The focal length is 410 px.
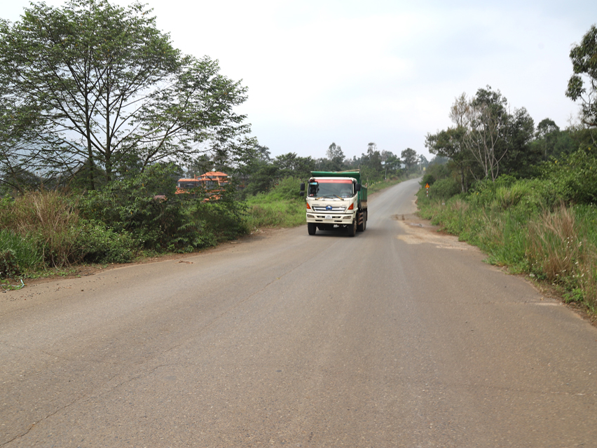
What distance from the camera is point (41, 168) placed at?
1561cm

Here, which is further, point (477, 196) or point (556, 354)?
point (477, 196)

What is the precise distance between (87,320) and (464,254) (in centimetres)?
1051

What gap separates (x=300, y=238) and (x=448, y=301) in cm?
1148

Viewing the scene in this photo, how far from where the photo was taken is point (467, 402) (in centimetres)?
318

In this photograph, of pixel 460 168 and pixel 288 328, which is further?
pixel 460 168

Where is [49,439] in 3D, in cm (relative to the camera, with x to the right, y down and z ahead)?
(-163, 141, 264)

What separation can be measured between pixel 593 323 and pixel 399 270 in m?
4.35

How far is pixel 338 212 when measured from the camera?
18013 mm

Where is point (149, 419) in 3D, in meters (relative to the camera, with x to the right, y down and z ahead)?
(-1.06, 1.40, 2.90)

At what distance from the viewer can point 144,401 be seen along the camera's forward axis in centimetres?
314

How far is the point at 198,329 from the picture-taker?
4.86m

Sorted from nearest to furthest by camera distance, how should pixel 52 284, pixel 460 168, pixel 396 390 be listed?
pixel 396 390
pixel 52 284
pixel 460 168

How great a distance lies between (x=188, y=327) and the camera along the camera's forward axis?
4940 millimetres

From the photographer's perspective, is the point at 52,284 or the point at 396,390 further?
the point at 52,284

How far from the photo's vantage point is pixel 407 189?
76.4 metres

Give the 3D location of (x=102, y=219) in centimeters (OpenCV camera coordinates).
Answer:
(-579, -12, 1197)

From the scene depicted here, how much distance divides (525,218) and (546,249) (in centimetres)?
477

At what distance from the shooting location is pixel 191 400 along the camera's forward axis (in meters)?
3.16

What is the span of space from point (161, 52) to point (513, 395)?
51.7 feet

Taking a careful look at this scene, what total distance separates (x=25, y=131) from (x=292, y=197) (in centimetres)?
2670

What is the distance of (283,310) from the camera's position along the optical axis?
19.0ft

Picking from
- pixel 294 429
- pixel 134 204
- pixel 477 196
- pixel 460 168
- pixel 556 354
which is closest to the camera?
pixel 294 429
